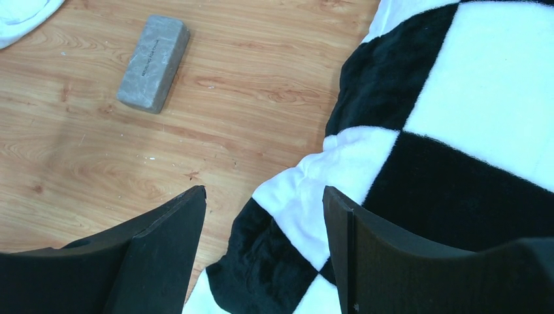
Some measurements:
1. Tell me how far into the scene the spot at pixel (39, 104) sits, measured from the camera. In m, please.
0.493 metres
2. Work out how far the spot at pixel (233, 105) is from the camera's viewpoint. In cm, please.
46.5 centimetres
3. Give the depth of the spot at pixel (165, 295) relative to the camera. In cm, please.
9.5 centimetres
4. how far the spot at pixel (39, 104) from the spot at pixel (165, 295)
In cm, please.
56.6 centimetres
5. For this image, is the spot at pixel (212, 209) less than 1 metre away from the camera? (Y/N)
Y
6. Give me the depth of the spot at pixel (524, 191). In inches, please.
8.1 inches
